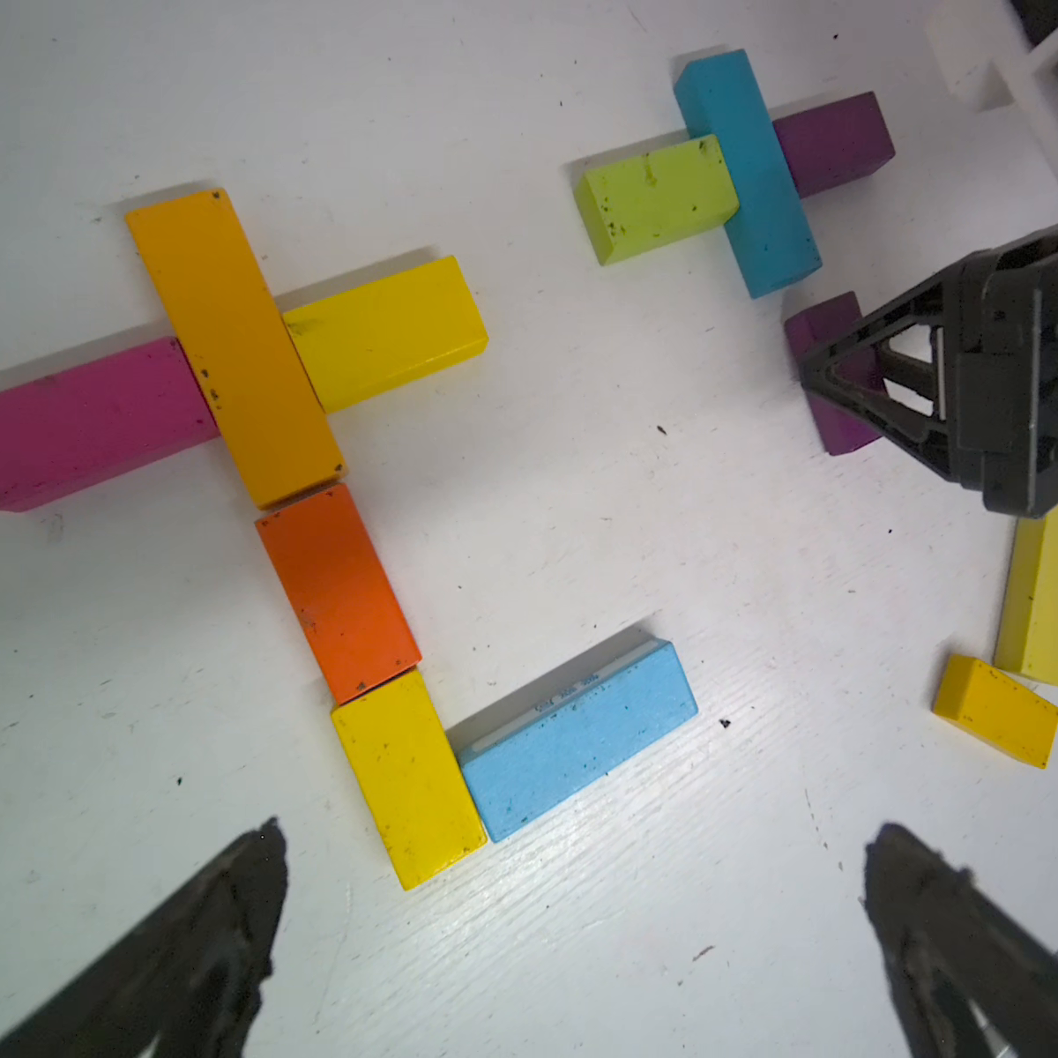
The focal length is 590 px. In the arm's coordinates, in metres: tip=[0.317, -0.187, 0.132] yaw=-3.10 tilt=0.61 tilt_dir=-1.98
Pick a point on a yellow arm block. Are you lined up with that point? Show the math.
Yellow arm block: at (399, 328)
Where the gripper would land if lowered vertically: (475, 696)
Offset right in the picture: about -0.028 m
Offset up in the picture: about 0.118 m
Picture right, in the arm's axes = (cos(yaw), sin(yaw)) = (cos(-3.10), sin(-3.10)) = (-0.999, -0.042)
Picture up, in the arm's axes = (-sin(yaw), cos(yaw)) = (0.042, -0.999)
Move = offset right * picture right + offset up * picture up = -0.028 * (-0.999, -0.042) + 0.118 * (0.042, -0.999) = (0.033, -0.117) m
Goal = tip + move = (0.317, -0.187) + (0.033, -0.117) = (0.350, -0.304) m
Length of the move = sqrt(0.033^2 + (-0.117)^2) = 0.122 m
Lined up (within 0.02 m)? 0.122 >= 0.02, so no
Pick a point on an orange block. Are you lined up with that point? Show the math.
Orange block: at (316, 541)
Where the gripper would land if lowered vertically: (475, 696)
Offset right in the picture: about -0.053 m
Offset up in the picture: about 0.051 m
Picture right, in the arm's axes = (cos(yaw), sin(yaw)) = (cos(-3.10), sin(-3.10)) = (-0.999, -0.042)
Picture up, in the arm's axes = (-sin(yaw), cos(yaw)) = (0.042, -0.999)
Move = offset right * picture right + offset up * picture up = -0.053 * (-0.999, -0.042) + 0.051 * (0.042, -0.999) = (0.055, -0.049) m
Goal = tip + move = (0.317, -0.187) + (0.055, -0.049) = (0.372, -0.236) m
Length of the move = sqrt(0.055^2 + (-0.049)^2) = 0.074 m
Lined up (within 0.02 m)? 0.074 >= 0.02, so no
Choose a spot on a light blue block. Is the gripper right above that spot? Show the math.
Light blue block: at (717, 90)
Where the gripper would land if lowered vertically: (475, 696)
Offset right in the picture: about 0.094 m
Offset up in the picture: about 0.224 m
Picture right, in the arm's axes = (cos(yaw), sin(yaw)) = (cos(-3.10), sin(-3.10)) = (-0.999, -0.042)
Picture up, in the arm's axes = (-sin(yaw), cos(yaw)) = (0.042, -0.999)
Move = offset right * picture right + offset up * picture up = 0.094 * (-0.999, -0.042) + 0.224 * (0.042, -0.999) = (-0.084, -0.228) m
Goal = tip + move = (0.317, -0.187) + (-0.084, -0.228) = (0.233, -0.415) m
Length of the move = sqrt((-0.084)^2 + (-0.228)^2) = 0.243 m
Lined up (within 0.02 m)? 0.243 >= 0.02, so no
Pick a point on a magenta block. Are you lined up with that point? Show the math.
Magenta block: at (76, 428)
Where the gripper would land if lowered vertically: (475, 696)
Offset right in the picture: about -0.117 m
Offset up in the picture: about 0.081 m
Picture right, in the arm's axes = (cos(yaw), sin(yaw)) = (cos(-3.10), sin(-3.10)) = (-0.999, -0.042)
Picture up, in the arm's axes = (-sin(yaw), cos(yaw)) = (0.042, -0.999)
Move = offset right * picture right + offset up * picture up = -0.117 * (-0.999, -0.042) + 0.081 * (0.042, -0.999) = (0.120, -0.076) m
Goal = tip + move = (0.317, -0.187) + (0.120, -0.076) = (0.437, -0.263) m
Length of the move = sqrt(0.120^2 + (-0.076)^2) = 0.142 m
Lined up (within 0.02 m)? 0.142 >= 0.02, so no
